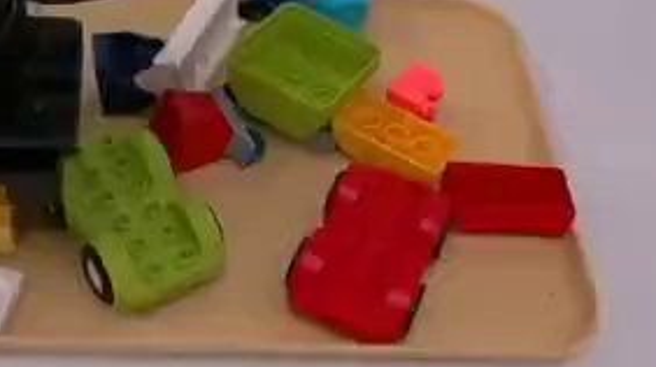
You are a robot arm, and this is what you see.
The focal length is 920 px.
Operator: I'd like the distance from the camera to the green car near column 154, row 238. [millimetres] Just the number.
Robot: 420
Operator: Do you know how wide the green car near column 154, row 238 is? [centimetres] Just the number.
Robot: 5.6
